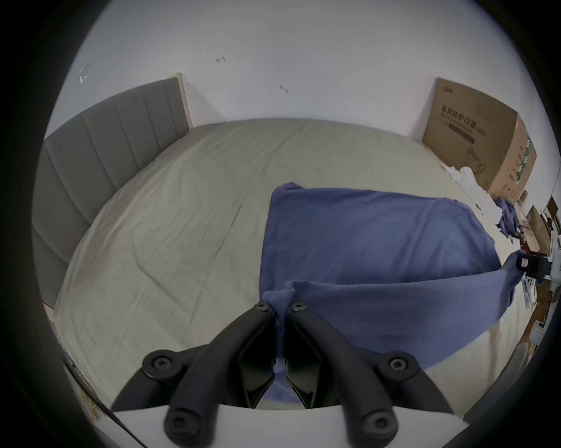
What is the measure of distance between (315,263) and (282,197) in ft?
0.498

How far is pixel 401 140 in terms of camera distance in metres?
0.658

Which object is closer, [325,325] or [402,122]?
[325,325]

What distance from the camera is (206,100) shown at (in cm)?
72.7

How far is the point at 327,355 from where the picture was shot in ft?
0.165

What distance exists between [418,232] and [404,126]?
2.991 ft

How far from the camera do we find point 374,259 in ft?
0.751

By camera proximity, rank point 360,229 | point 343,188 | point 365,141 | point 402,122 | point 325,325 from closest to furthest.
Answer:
1. point 325,325
2. point 360,229
3. point 343,188
4. point 365,141
5. point 402,122

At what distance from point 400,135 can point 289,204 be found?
96.7 cm

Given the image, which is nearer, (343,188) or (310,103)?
(343,188)

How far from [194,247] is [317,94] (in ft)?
3.009

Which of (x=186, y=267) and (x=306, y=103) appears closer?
(x=186, y=267)

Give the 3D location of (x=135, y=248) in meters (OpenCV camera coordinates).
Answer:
(-0.290, 0.047, 0.246)

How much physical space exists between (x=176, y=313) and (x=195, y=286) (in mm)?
50

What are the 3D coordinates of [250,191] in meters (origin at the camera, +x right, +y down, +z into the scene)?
(-0.064, -0.071, 0.342)

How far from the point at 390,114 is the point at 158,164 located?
1.198m

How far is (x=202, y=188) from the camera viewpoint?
35.8 centimetres

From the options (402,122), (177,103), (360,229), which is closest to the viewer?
(360,229)

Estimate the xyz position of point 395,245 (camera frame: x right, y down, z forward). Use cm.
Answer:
(20.0, 3.6, 24.5)

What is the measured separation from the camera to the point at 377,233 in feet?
0.860

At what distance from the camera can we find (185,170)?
0.426m

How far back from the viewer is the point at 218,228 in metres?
0.276

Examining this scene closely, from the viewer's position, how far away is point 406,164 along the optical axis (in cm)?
45.5
